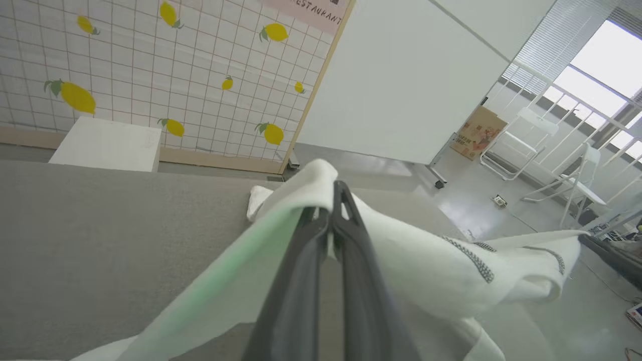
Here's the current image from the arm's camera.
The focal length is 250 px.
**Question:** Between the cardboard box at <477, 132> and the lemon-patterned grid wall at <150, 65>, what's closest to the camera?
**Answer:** the lemon-patterned grid wall

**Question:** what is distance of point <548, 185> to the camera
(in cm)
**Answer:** around 266.2 cm

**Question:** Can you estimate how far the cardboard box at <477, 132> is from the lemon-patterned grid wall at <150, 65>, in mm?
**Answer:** around 3046 mm

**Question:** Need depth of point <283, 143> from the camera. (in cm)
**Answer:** around 100.8 cm

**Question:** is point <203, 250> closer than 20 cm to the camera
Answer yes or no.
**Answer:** no

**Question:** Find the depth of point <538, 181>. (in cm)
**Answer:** around 291.5 cm

